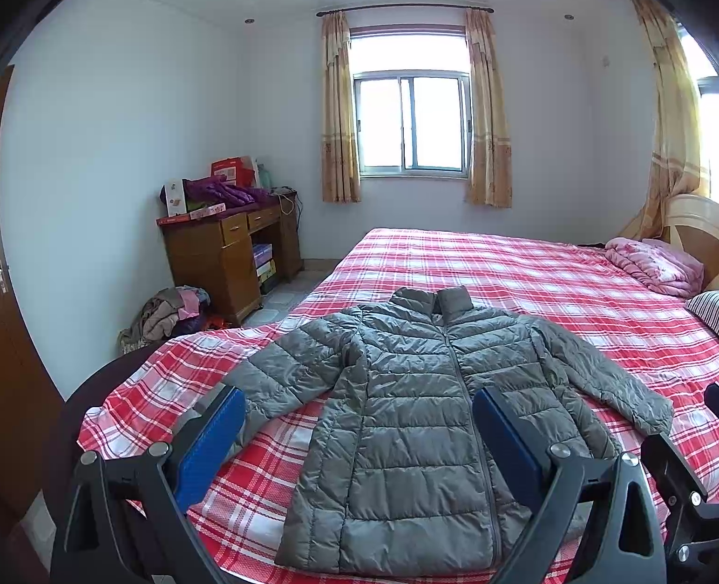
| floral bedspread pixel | Not in view |
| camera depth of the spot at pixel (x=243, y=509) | 262 mm |
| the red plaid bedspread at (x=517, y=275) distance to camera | 959 mm |
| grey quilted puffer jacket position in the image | (x=401, y=405) |
